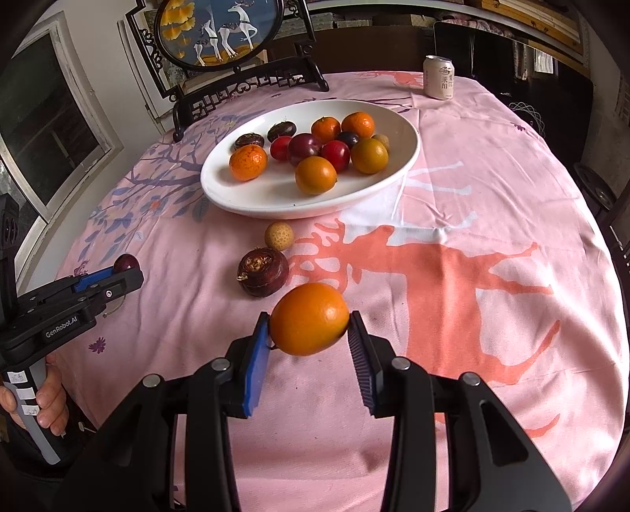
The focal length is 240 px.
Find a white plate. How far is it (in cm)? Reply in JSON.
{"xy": [272, 196], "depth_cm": 24.1}
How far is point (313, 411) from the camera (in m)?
0.128
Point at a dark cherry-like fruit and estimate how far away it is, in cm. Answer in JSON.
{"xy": [263, 269], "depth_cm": 17.5}
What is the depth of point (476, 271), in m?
0.152
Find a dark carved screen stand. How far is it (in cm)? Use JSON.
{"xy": [296, 70], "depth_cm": 46.7}
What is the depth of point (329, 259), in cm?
19.2
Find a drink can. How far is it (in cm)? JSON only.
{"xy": [438, 68], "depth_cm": 30.4}
